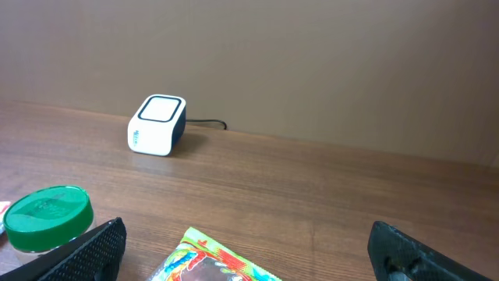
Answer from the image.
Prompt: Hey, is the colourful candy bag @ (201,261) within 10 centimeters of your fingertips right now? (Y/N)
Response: N

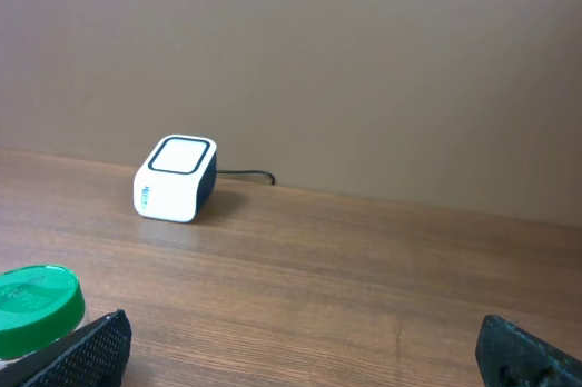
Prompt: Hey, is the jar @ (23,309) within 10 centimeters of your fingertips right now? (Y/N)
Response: N

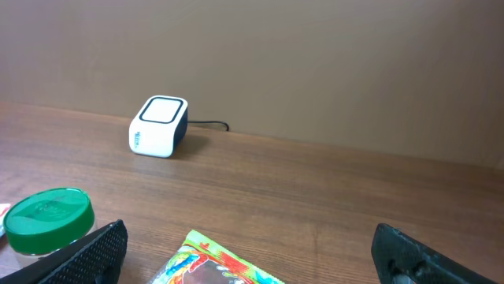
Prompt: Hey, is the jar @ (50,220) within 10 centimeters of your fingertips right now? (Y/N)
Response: N

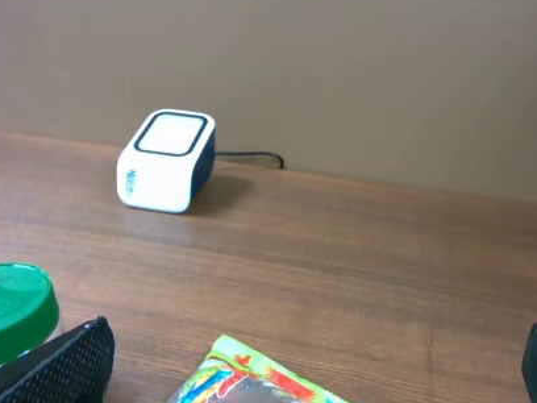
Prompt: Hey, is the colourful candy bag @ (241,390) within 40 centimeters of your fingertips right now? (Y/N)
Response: Y

